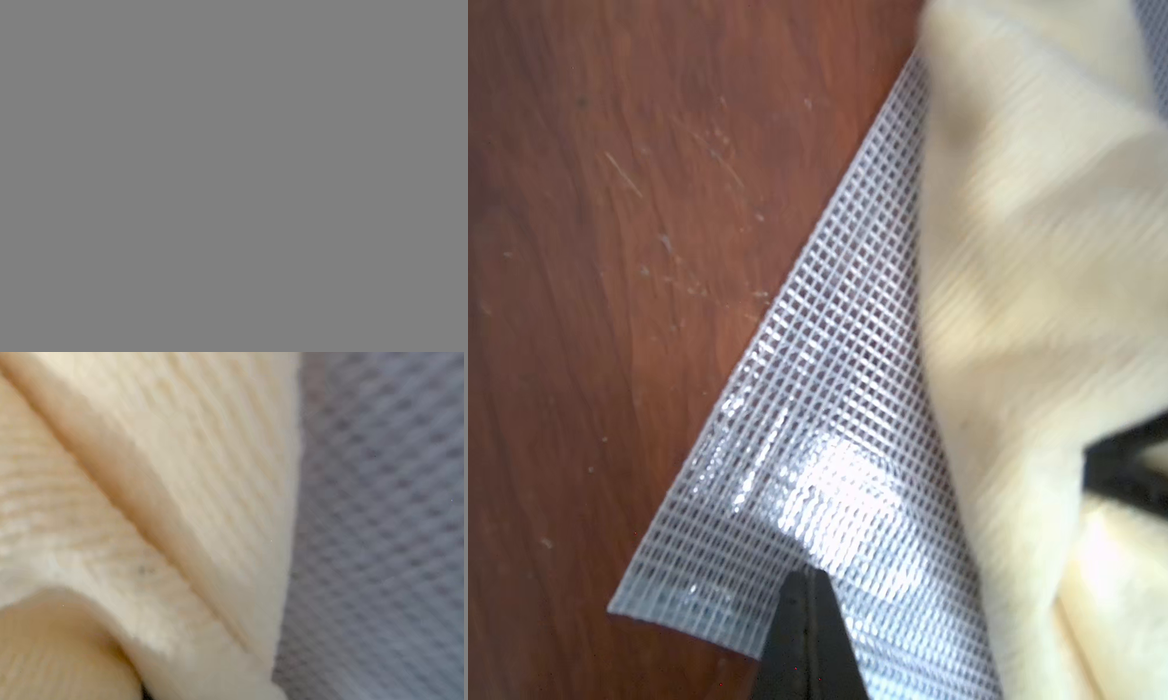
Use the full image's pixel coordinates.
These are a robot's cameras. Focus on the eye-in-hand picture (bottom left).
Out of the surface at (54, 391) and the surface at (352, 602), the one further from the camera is the surface at (352, 602).
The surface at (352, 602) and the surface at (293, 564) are 1 centimeter apart.
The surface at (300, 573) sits 7 centimeters from the camera.
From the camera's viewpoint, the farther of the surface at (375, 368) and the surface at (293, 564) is the surface at (293, 564).
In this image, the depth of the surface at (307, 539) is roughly 7 centimeters.
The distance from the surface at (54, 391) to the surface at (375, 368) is 4 centimeters.
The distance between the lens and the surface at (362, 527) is 6 centimeters.
